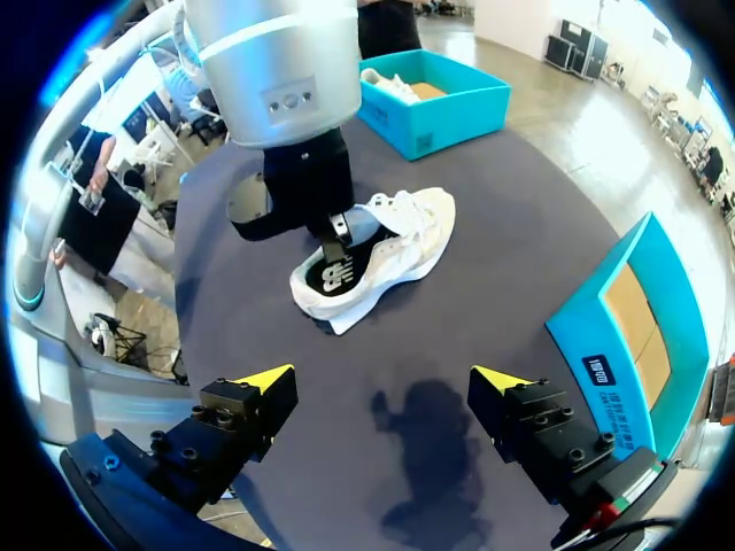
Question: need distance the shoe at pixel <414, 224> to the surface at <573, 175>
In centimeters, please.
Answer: 198.1 centimeters

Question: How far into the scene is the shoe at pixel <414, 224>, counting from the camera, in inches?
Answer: 12.1 inches

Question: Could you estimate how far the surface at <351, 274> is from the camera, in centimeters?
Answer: 33.3 centimeters

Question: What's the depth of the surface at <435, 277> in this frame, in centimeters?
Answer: 37.4 centimeters

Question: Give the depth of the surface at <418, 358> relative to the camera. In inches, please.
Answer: 13.1 inches

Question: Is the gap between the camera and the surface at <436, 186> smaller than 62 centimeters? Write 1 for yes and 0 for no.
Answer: 1

